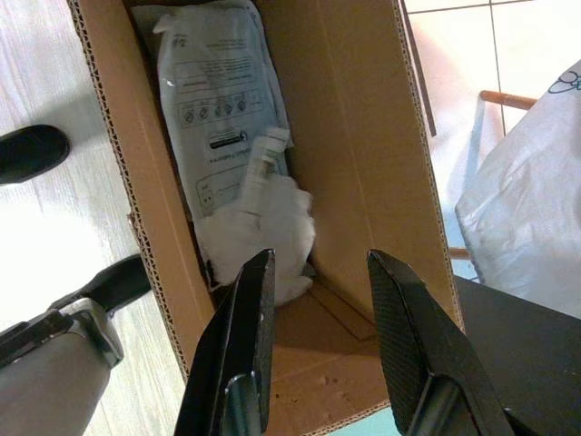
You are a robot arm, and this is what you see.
[request] what is distance of the point at (51, 107) to the camera
[reply] ~21.1 in.
[request] Could you tell me how far apart the crumpled white wad located at (259, 238) and the flat grey printed pouch located at (219, 109) really are?
[reply] ~5.8 in.
[request] So how far away from us is the crumpled white wad located at (259, 238) in this picture?
[reply] ~16.4 in.
[request] What distance is the point at (39, 53) from the camera at?
[reply] ~20.7 in.
[request] How far into the scene is the flat grey printed pouch located at (219, 109), counting from the camera?
[reply] ~15.8 in.
[request] Find the depth of the point at (64, 34).
[reply] ~20.9 in.
